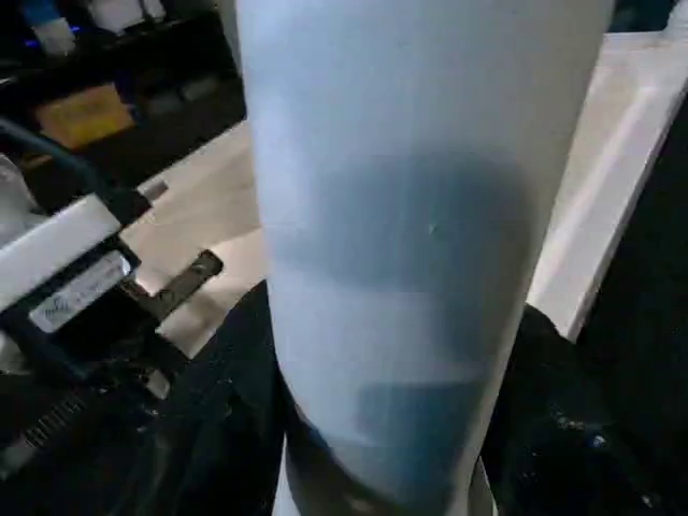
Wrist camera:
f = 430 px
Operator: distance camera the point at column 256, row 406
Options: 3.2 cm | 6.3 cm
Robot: 6.3 cm
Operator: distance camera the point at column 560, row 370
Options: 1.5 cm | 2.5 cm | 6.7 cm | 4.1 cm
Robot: 6.7 cm
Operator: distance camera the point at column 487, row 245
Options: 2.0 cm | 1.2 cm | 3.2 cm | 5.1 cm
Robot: 5.1 cm
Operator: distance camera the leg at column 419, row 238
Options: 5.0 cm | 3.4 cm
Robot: 5.0 cm
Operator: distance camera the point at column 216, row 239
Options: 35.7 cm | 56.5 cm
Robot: 35.7 cm
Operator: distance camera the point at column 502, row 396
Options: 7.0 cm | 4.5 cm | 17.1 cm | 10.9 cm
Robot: 7.0 cm
